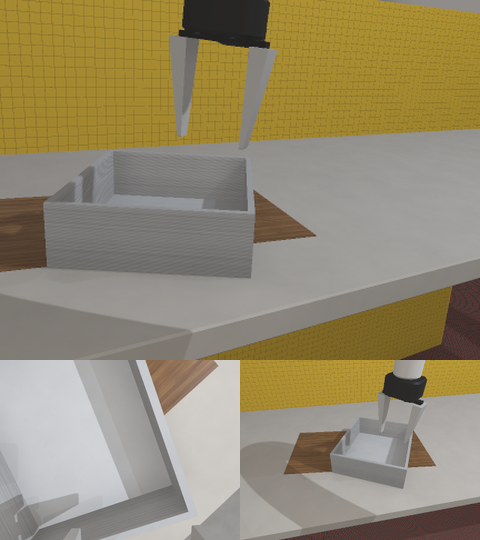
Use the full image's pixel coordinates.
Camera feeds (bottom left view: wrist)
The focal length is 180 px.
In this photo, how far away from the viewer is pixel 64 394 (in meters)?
0.21

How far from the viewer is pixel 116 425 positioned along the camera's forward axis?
211 millimetres

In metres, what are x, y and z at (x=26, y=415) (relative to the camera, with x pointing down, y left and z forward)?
(-0.041, 0.111, 0.215)

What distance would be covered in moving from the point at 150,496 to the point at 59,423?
0.454 ft

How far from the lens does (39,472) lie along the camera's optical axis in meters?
0.23

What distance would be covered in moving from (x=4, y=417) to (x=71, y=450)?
0.09 metres

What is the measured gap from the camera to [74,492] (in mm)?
230

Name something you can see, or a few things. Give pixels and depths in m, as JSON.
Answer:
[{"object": "bin", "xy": [85, 451], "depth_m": 0.219}]

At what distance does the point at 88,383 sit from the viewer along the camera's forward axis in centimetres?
20.4

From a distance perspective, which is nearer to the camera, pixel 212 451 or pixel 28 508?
pixel 212 451

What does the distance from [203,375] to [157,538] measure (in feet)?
0.68

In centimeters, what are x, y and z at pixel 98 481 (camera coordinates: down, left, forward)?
(4.0, 2.7, 22.5)

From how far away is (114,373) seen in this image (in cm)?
20.1

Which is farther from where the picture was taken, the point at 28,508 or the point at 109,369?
the point at 28,508

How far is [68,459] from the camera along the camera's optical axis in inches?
8.74

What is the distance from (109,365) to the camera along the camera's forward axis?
20.0 centimetres

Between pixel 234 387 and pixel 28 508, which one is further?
pixel 28 508

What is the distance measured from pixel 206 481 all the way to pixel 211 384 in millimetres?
113
